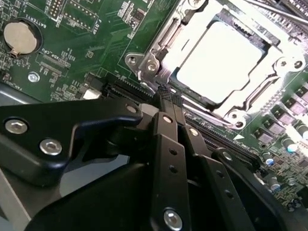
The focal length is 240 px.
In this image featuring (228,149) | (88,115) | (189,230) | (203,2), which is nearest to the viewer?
(189,230)

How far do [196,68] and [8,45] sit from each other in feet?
0.389

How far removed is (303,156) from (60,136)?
200mm

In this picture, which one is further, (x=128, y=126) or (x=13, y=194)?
(x=128, y=126)

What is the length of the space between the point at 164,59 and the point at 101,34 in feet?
0.137

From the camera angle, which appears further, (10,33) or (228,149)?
(228,149)

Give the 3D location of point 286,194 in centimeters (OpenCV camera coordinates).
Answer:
(12.5, 7.4, 22.6)

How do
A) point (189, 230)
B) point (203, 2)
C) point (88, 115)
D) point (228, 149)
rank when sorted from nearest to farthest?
1. point (189, 230)
2. point (88, 115)
3. point (203, 2)
4. point (228, 149)

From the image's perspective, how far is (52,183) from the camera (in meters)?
0.071

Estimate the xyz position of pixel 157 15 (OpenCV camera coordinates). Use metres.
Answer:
(0.002, -0.060, 0.144)

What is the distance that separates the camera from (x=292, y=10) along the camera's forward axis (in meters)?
0.141

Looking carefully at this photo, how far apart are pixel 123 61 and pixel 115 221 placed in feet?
0.380

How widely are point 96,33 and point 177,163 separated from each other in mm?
103

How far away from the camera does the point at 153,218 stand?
0.197 feet

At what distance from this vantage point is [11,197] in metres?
0.065

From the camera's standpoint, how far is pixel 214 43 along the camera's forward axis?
144mm

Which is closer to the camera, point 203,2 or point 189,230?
point 189,230

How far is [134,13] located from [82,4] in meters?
0.031

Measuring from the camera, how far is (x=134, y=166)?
8.6 cm

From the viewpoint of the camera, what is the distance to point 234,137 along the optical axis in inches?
7.52

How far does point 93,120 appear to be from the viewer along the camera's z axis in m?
0.092

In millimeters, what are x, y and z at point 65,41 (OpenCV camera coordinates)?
(-56, -47, 152)

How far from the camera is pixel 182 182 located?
7.8 cm
